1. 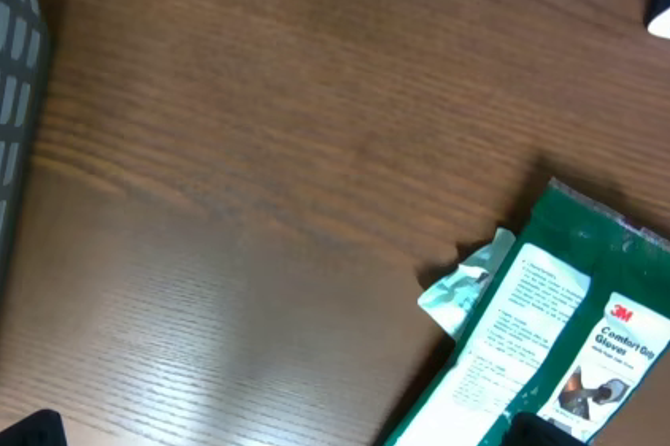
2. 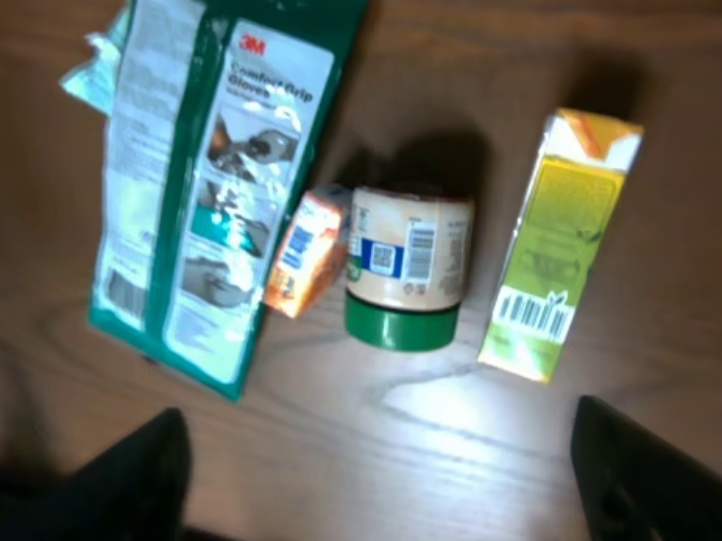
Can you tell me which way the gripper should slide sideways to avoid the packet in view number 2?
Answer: Right
